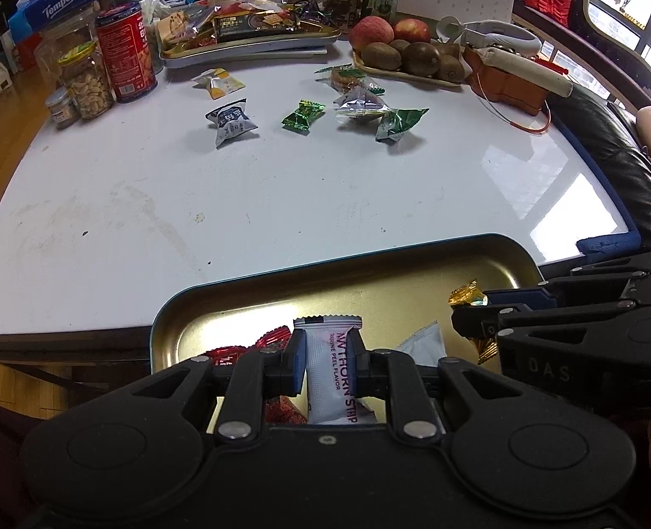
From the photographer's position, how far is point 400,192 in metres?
0.31

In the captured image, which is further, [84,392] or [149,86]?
[84,392]

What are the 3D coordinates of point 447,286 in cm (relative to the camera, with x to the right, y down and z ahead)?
(10.3, 1.8, 25.2)

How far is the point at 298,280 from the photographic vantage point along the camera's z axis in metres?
0.23

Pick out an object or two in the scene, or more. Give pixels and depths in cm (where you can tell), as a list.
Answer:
- black chair (613, 145)
- orange box (511, 82): 41.3 cm
- red packet (229, 356)
- peanut jar (83, 82)
- white hawthorn strip packet (332, 368): 14.4 cm
- gold tray (410, 276): 25.3 cm

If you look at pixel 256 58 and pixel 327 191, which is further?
pixel 256 58

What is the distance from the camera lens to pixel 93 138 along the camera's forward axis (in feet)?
1.10

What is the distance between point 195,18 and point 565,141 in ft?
2.32

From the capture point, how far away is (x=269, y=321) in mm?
225

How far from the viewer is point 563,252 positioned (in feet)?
0.97

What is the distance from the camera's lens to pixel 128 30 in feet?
0.93

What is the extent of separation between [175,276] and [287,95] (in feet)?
0.95

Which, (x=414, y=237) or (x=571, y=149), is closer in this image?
(x=414, y=237)

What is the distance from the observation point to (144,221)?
271 millimetres

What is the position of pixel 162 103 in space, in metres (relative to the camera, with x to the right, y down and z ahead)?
(-0.241, -0.237, 0.375)

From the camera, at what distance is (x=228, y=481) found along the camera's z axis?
0.148 feet

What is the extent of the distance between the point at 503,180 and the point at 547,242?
97 millimetres

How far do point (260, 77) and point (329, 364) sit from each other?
0.44m
